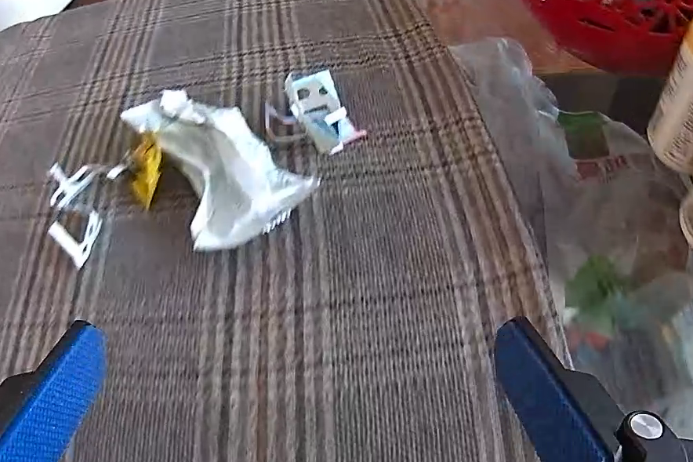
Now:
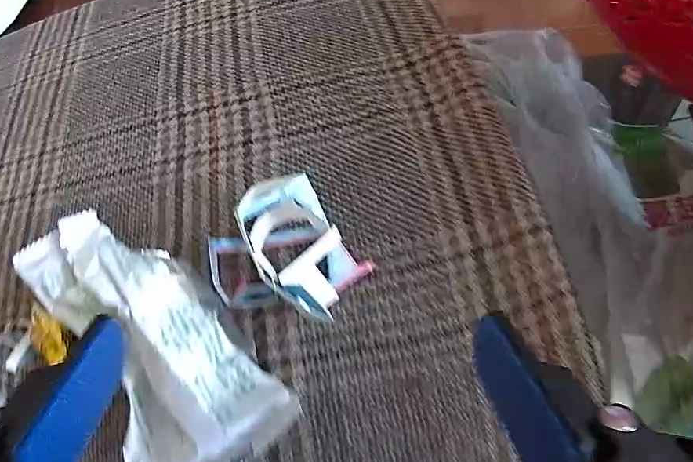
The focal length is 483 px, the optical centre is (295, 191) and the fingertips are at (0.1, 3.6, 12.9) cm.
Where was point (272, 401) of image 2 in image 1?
[300, 183]
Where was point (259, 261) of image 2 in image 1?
[296, 116]
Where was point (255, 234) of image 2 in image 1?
[295, 98]
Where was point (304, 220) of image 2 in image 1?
[324, 104]
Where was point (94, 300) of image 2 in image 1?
[186, 128]
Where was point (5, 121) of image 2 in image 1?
[96, 55]
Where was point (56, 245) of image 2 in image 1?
[156, 106]
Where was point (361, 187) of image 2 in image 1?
[361, 94]
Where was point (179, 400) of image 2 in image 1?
[243, 172]
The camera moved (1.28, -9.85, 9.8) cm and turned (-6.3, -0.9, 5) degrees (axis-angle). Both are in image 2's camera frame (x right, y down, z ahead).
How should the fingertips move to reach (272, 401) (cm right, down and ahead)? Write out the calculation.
Same point in image 1: (300, 183)
Lens distortion: large, but it mostly cancels out here
Corrected for the turn = (300, 183) rotated by (6.3, 0.9, -5) degrees = (305, 129)
Disparity in y = 129 − 401 = -272 px
Pixels from centre = 129 − 191 = -62 px
Depth = (focal length × move down − pixels from centre × move ahead) / disparity = (483 × (-9.85) − (-62) × 9.8) / (-272) = (-4757.55 − (-607.6)) / (-272) = -4149.95 / (-272) = 15.3 cm
Right of the camera ≈ -0.8 cm
Down from the camera ≈ 7.1 cm
From the fingertips = (right, down, depth) − fingertips = (-0.8, 7.1, 15.3) − (0.1, 3.6, 12.9) = (-0.9, 3.5, 2.4) cm
Between the fingers? no
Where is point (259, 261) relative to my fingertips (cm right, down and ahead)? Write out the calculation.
Same point in image 1: (296, 116)
Lens distortion: small
Corrected for the turn = (296, 116) rotated by (6.3, 0.9, -5) degrees = (295, 60)
Disparity in y = 60 − 261 = -201 px
Pixels from centre = 60 − 191 = -131 px
Depth = (focal length × move down − pixels from centre × move ahead) / disparity = (483 × (-9.85) − (-131) × 9.8) / (-201) = (-4757.55 − (-1283.8)) / (-201) = -3473.75 / (-201) = 17.3 cm
Right of the camera = (x − centre x) × depth / focal length = (259 − 295) × 17.3 / 483 = -1.3 cm
Down from the camera = (y − centre y) × depth / focal length = (261 − 191) × 17.3 / 483 = 2.5 cm
From the fingertips = (right, down, depth) − fingertips = (-1.3, 2.5, 17.3) − (0.1, 3.6, 12.9) = (-1.4, -1.1, 4.4) cm
Between the fingers? no
